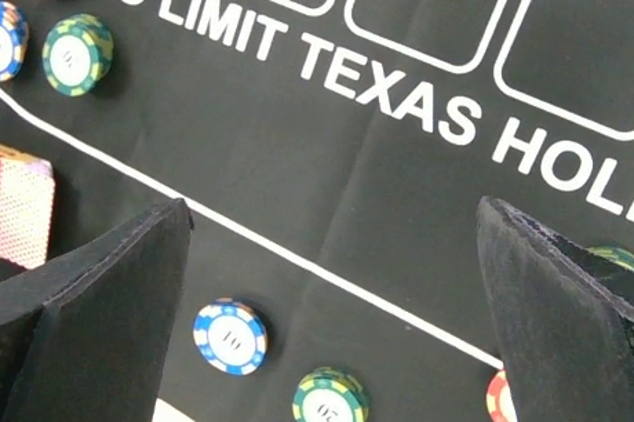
Prompt: Moving forward 4.9 cm along where it's aimed, does the hand stay short of the chip at column 228, row 326?
Response: Yes.

Prompt: distance left right from fingers to the chip at column 228, row 326? Use a full sentence.
Response: The left/right gap between the gripper fingers and the chip at column 228, row 326 measures 5.7 cm to the left.

